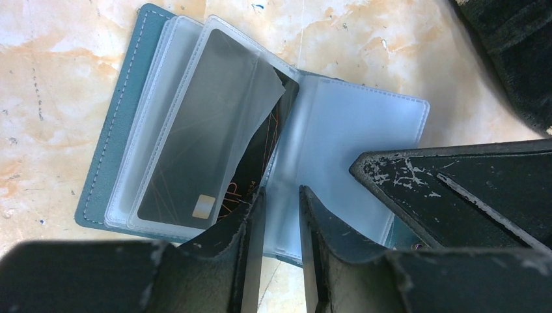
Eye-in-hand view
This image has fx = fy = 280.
Operator: What depth would a depth sensor at the camera report for pixel <12, 175>? (Unit: inches)
Robot: 4.6 in.
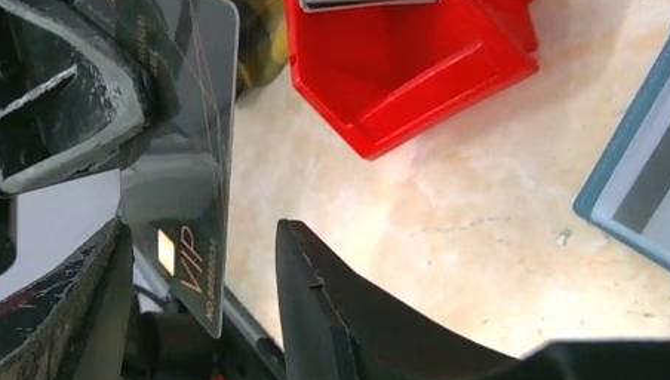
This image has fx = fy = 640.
Operator: What depth would a depth sensor at the camera report for pixel <187, 232>? (Unit: inches)
Robot: 6.1 in.
